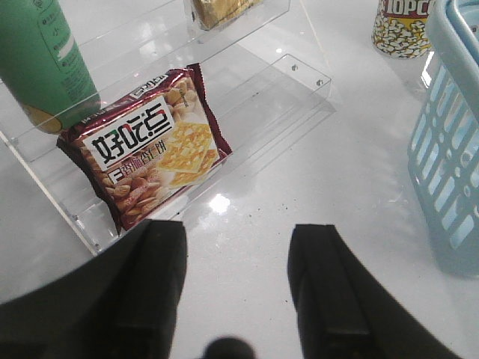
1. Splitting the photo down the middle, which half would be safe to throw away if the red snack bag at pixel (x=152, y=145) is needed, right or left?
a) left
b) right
b)
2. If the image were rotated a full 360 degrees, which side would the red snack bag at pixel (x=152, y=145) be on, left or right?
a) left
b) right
a)
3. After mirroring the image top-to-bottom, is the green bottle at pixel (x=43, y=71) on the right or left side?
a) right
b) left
b)
